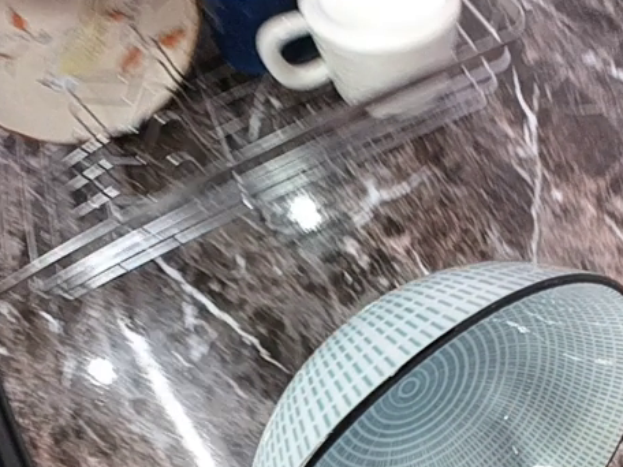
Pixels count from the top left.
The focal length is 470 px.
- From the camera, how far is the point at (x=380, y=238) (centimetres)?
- About 33.2 cm from the camera.
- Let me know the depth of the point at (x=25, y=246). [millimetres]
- The point at (x=25, y=246) sits about 398 mm away.
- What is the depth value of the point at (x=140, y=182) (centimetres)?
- Roughly 39.0 cm.
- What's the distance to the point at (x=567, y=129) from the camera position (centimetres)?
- I'd say 33.0 cm.
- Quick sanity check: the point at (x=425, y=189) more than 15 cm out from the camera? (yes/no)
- Yes
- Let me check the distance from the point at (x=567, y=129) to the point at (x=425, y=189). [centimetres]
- My estimate is 13.1 cm.
